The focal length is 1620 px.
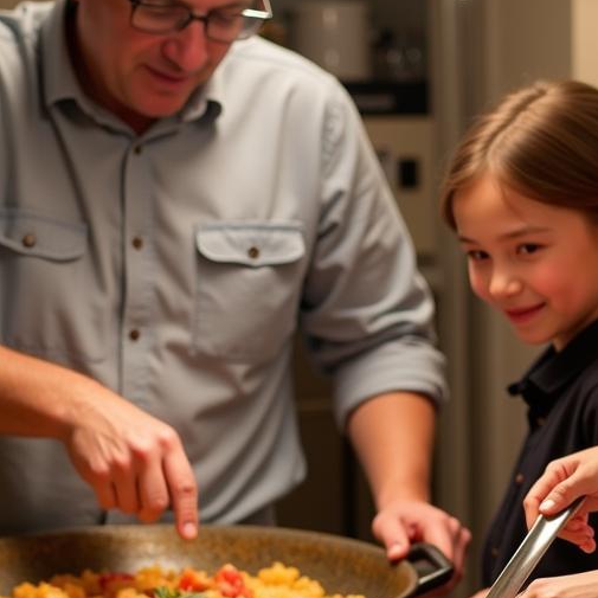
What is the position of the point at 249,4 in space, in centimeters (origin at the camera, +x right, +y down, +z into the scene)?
(-7, -40, 227)

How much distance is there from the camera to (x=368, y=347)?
254 cm

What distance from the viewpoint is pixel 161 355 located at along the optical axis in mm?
2364

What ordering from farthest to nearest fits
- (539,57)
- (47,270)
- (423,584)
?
(539,57)
(47,270)
(423,584)

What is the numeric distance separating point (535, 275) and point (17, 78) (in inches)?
32.2

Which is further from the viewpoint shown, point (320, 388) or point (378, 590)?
point (320, 388)

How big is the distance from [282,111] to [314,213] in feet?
0.53

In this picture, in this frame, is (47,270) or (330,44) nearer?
(47,270)

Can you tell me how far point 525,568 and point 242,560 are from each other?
721mm

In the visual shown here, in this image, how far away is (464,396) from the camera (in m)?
4.36

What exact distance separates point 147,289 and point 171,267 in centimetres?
5

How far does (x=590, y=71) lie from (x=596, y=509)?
8.12 ft

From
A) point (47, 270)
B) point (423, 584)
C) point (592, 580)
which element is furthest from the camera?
point (47, 270)

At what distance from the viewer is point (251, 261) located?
2.41m

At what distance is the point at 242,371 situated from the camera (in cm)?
241

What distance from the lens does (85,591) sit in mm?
1918

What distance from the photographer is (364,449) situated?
2412 millimetres

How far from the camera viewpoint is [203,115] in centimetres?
244

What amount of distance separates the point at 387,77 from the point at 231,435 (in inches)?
99.4

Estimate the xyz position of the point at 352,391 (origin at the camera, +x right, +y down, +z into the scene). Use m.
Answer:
(0.08, 0.14, 2.50)

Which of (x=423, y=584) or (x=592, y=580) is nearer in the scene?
(x=592, y=580)

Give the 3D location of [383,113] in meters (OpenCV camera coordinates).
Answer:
(0.23, -0.51, 4.53)

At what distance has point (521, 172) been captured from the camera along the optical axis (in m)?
2.04
